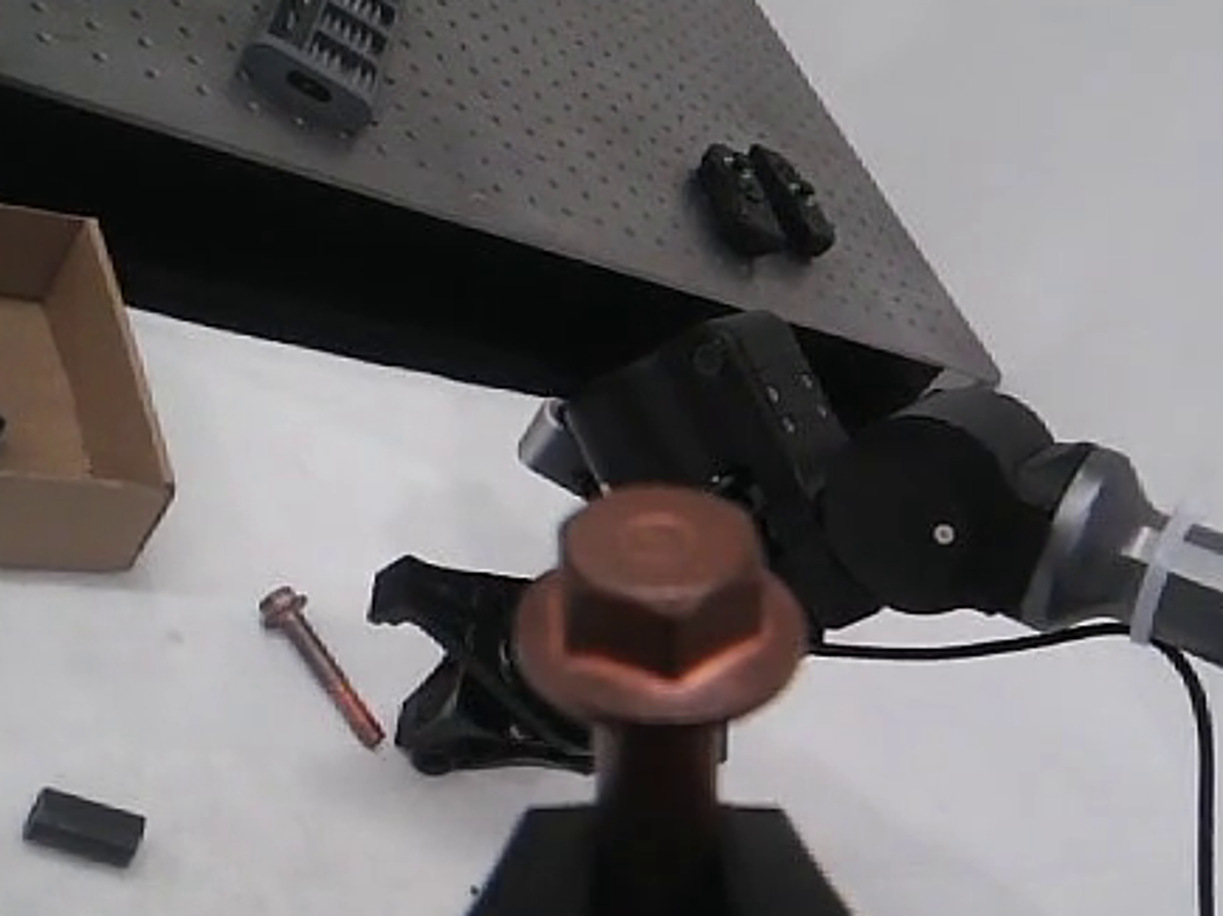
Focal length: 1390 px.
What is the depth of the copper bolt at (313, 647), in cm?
54.7
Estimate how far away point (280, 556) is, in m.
0.583
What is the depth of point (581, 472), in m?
0.486
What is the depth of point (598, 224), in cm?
82.4
